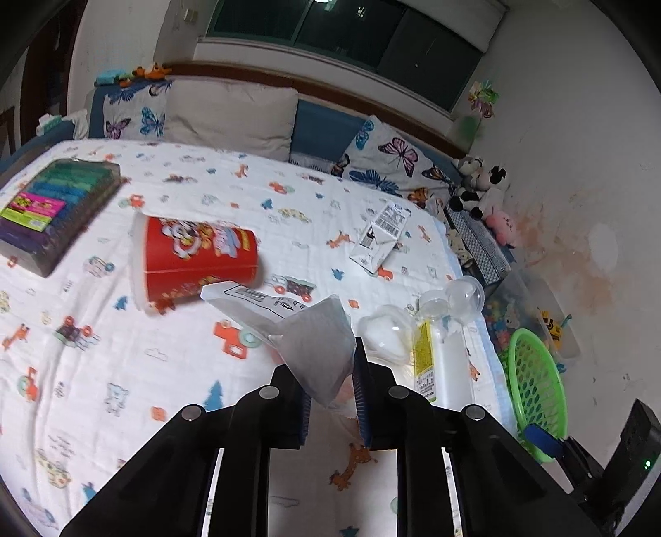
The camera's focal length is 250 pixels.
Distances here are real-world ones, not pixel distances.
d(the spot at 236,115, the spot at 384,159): 0.68 m
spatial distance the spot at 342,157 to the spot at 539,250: 1.05 m
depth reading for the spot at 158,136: 0.79 m
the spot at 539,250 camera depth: 0.90 m
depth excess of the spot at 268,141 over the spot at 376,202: 0.42 m
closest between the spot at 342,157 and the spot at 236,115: the spot at 236,115
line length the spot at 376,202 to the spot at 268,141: 0.69 m
